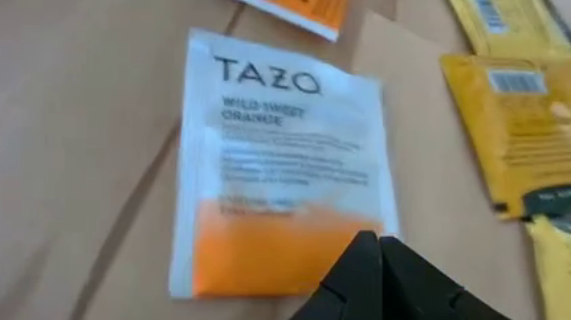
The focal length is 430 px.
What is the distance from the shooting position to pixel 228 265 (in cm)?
11.4

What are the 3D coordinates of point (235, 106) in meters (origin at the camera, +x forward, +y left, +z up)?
(0.137, 0.015, 0.016)

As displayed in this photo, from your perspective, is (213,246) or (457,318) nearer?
(457,318)

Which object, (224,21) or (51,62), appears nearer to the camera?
(51,62)

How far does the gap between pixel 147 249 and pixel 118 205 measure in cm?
1.4

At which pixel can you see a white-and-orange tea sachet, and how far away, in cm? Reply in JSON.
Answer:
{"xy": [281, 160], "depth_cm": 13.4}

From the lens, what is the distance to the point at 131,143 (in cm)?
12.4

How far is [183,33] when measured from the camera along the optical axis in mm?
147

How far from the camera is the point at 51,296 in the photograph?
10.2 centimetres

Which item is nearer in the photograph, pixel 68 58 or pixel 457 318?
pixel 457 318

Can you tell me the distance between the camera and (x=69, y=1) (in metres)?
0.140

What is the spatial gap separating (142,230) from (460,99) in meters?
0.128

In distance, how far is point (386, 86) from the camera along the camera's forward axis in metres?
0.163

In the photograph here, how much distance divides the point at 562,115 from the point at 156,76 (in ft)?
0.544

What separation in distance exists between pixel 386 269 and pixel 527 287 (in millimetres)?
88

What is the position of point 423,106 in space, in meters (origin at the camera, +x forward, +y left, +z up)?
(0.164, -0.054, 0.021)

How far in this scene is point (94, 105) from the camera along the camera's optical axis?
0.414 feet

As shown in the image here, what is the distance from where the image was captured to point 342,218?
0.425 ft
